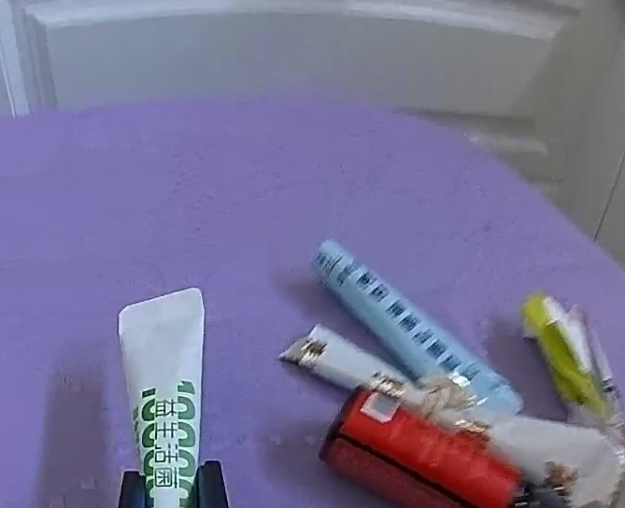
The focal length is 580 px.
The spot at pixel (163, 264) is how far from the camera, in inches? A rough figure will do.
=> 8 inches
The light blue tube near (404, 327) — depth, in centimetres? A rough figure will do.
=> 19 centimetres
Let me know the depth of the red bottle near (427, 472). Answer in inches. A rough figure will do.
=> 5 inches
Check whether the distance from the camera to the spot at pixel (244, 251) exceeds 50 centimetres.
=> nope
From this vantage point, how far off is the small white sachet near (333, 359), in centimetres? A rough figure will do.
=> 18 centimetres
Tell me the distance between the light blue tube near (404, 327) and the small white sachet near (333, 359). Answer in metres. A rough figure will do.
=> 0.03 metres
